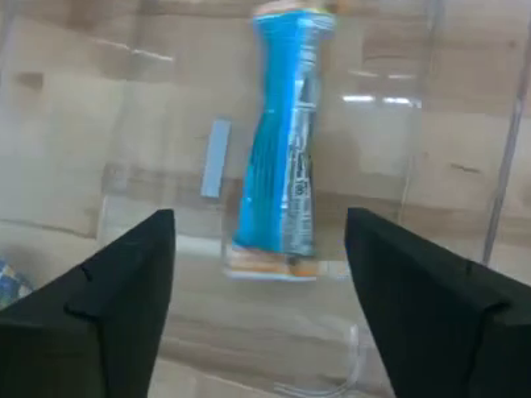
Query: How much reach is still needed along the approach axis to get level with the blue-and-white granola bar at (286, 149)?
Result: 8.4 centimetres
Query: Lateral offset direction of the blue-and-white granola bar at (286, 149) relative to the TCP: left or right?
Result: right
